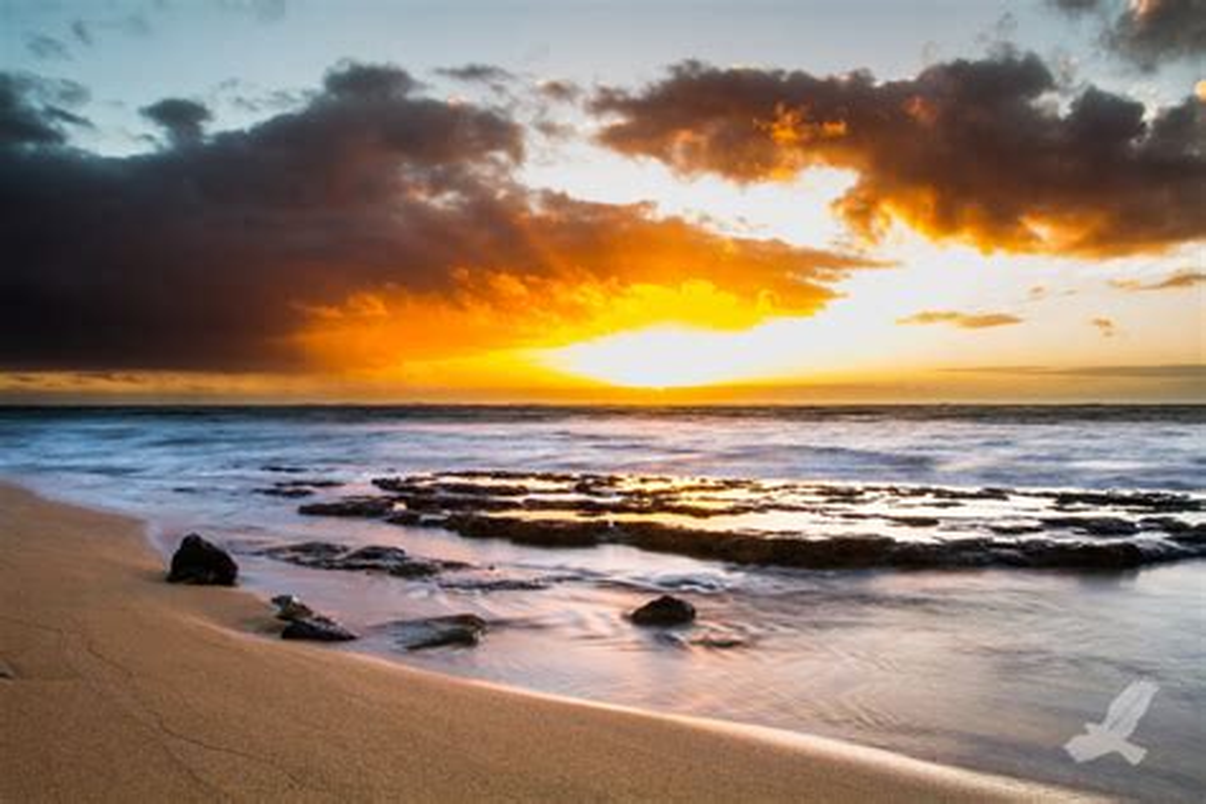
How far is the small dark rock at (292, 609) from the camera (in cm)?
623.8
